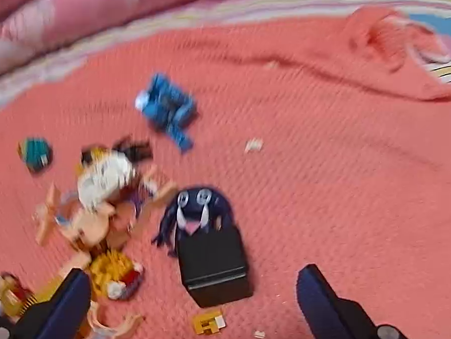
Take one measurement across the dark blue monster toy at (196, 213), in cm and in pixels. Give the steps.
Physical size ≈ 7.0 cm
Endpoints: (157, 235), (225, 198)
Apparent size = sqrt((225 - 157)^2 + (235 - 198)^2) = 77 px
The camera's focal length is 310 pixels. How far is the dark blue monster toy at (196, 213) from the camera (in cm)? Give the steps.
Depth = focal length * physical size / apparent size = 310 * 7.0 / 77 = 28.2 cm
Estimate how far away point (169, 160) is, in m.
0.333
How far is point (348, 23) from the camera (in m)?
0.363
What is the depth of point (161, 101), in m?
0.326
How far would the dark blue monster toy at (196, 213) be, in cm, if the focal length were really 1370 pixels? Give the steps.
Depth = focal length * physical size / apparent size = 1370 * 7.0 / 77 = 124.5 cm
